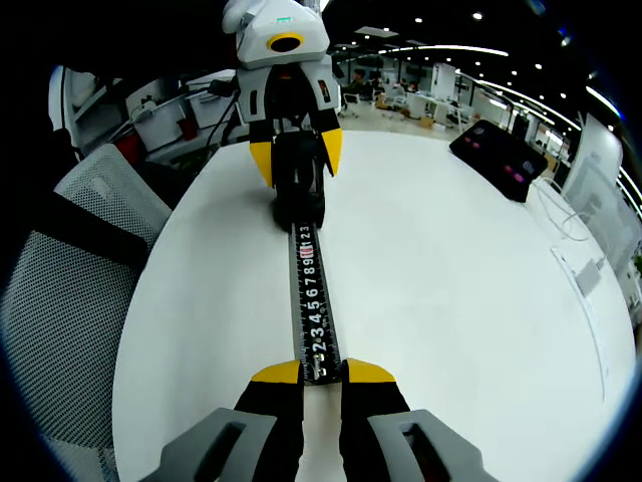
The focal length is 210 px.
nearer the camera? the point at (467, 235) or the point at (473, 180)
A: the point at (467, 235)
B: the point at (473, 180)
A
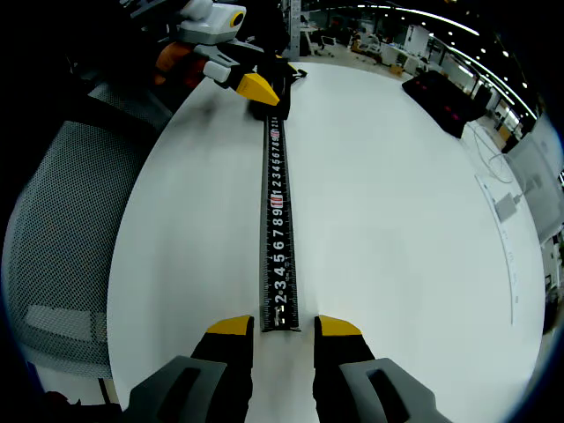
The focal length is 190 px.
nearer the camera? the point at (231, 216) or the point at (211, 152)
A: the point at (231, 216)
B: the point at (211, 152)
A
